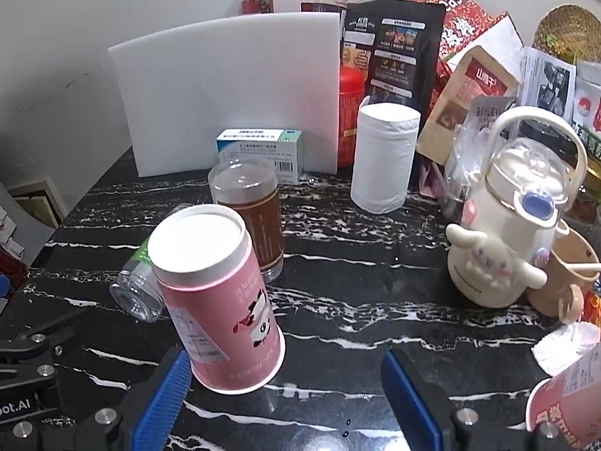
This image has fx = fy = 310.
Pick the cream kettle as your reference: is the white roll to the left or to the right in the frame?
left
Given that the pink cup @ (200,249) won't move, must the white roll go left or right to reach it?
left
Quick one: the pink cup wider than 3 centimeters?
yep
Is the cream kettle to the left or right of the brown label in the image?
right
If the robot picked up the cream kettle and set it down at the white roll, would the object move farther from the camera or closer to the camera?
farther
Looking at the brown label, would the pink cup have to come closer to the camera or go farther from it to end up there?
farther
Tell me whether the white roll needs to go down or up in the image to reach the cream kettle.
down
